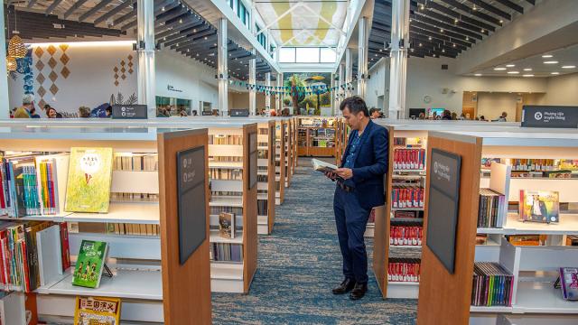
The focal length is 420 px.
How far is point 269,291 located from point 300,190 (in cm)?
576

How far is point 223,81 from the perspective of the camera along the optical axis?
14.9 m

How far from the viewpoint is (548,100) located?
21266mm

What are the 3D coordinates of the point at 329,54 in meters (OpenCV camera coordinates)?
(3.45, -9.27, 35.66)

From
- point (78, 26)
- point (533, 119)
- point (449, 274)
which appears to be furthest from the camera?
point (78, 26)

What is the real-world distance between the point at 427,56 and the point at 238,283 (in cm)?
2025

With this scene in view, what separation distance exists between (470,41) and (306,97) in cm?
1633

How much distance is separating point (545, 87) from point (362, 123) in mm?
21781

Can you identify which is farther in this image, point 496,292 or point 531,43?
point 531,43

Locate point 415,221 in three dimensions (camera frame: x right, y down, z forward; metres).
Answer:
(1.29, 0.60, 4.21)

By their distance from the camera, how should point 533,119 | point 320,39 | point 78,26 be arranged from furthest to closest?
point 320,39 > point 78,26 > point 533,119

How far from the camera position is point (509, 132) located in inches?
115

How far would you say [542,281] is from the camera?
2.77 m

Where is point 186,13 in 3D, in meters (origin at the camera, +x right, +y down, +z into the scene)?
(-3.58, -5.18, 14.48)

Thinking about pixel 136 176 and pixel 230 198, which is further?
pixel 230 198

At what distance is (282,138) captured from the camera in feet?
25.9

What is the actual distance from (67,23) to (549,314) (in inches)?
619

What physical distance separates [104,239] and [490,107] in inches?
954

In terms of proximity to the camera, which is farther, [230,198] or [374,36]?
[374,36]

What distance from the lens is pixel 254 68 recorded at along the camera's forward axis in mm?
24875

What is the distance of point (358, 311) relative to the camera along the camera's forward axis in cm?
370

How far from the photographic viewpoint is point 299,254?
5246 millimetres

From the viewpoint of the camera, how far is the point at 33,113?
871 centimetres
